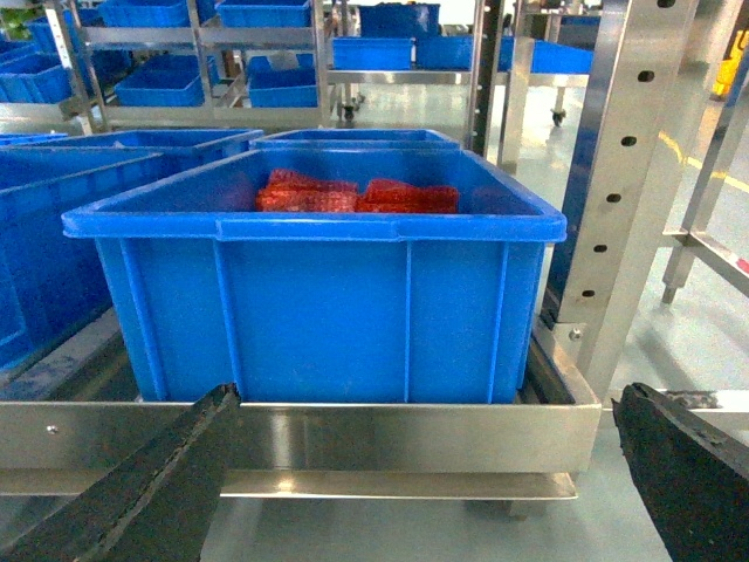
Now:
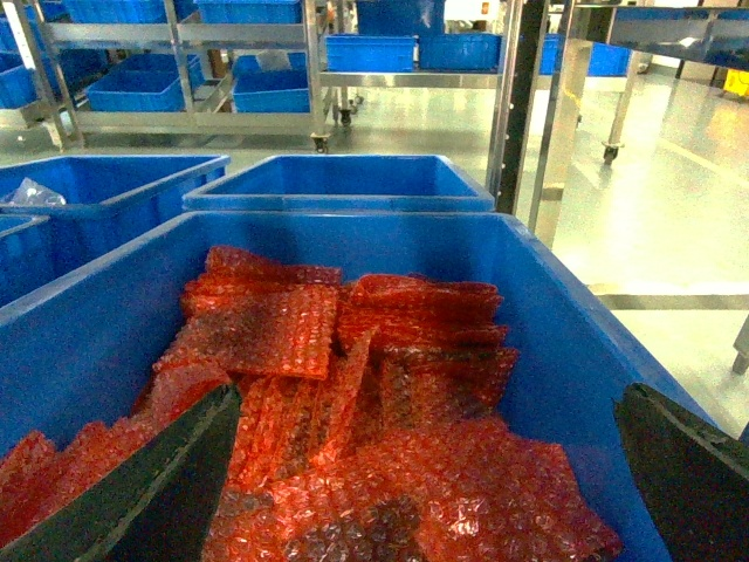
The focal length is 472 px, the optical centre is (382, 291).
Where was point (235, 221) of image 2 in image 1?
[286, 155]
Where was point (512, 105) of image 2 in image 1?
[479, 85]
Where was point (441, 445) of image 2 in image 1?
hidden
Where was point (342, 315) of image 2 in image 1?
[359, 204]
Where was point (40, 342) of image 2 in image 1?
[204, 189]
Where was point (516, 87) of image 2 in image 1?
[482, 71]
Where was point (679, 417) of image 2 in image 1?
on the gripper
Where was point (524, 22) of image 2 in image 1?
[487, 26]
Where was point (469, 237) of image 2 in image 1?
[442, 165]
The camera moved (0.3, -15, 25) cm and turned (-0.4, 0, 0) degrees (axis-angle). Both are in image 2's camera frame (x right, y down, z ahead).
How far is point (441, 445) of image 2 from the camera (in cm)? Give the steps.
Match in image 1: hidden, so can't triangulate
Estimated depth ≈ 25.8 cm
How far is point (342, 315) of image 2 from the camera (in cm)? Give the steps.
Match in image 1: (359, 204)
Lens distortion: small
With the camera's turn undone = (359, 204) rotated by (0.4, 0, 0) degrees = (359, 201)
Disparity in y = 201 - 315 = -114 px
Pixels from centre = 201 - 291 = -90 px
Depth = (focal length * move down - pixels from centre * move ahead) / disparity = (472 * (-15) - (-90) * 25) / (-114) = (-7080 - (-2250)) / (-114) = -4830 / (-114) = 42.4 cm
